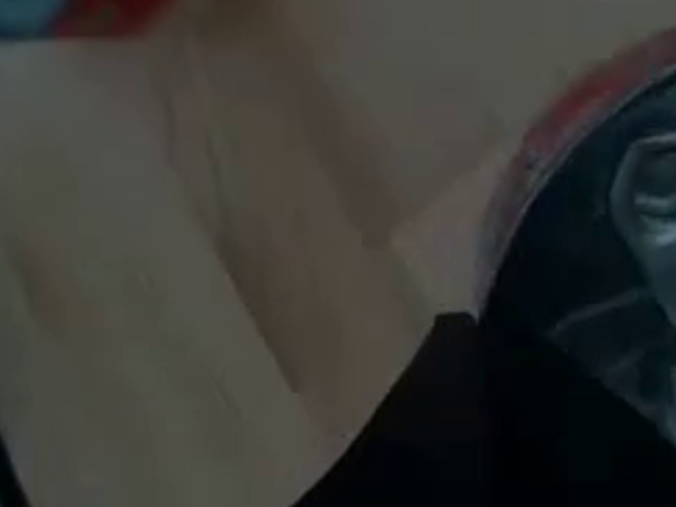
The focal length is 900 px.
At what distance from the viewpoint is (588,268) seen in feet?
0.394

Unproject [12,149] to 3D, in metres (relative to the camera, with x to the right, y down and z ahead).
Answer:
(-0.111, -0.036, 0.315)

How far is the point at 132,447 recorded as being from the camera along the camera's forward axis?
0.986 feet

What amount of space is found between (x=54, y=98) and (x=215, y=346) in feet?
0.326

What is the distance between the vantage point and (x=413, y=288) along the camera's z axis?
21.2 centimetres

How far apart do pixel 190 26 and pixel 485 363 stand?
0.599 ft

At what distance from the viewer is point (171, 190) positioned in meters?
0.264

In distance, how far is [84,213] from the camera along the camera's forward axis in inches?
11.58

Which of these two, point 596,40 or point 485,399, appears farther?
point 596,40

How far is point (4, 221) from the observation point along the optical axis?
328 millimetres

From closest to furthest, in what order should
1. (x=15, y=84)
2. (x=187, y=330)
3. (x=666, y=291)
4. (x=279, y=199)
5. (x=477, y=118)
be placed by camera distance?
(x=666, y=291) < (x=477, y=118) < (x=279, y=199) < (x=187, y=330) < (x=15, y=84)

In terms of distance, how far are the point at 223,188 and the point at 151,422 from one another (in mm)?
87

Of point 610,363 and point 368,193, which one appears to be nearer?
point 610,363

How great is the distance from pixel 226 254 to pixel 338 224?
0.140ft

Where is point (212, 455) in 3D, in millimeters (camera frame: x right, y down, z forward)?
(-36, 59, 274)

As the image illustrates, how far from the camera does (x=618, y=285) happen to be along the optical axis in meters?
0.121

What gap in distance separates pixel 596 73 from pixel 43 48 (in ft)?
0.630

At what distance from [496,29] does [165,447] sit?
0.172 m

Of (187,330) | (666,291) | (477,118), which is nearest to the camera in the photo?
(666,291)

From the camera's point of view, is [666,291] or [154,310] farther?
[154,310]

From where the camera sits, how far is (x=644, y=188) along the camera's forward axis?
0.385ft

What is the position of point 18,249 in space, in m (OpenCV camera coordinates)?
(-0.112, -0.002, 0.325)

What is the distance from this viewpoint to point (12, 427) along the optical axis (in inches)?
13.82
